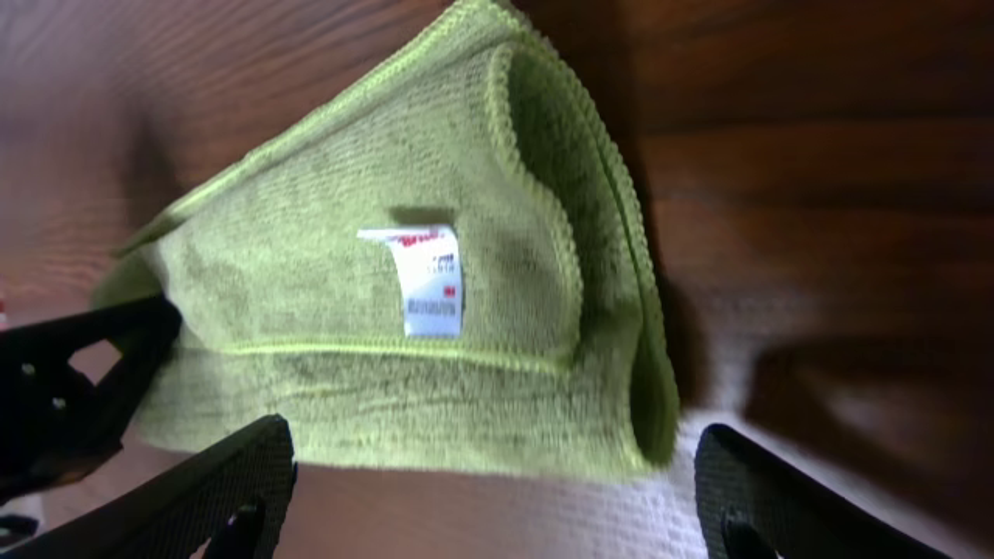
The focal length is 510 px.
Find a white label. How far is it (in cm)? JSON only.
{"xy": [426, 280], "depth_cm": 13.2}
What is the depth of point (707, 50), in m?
0.096
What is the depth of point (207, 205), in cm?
21.1
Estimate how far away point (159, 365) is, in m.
0.252
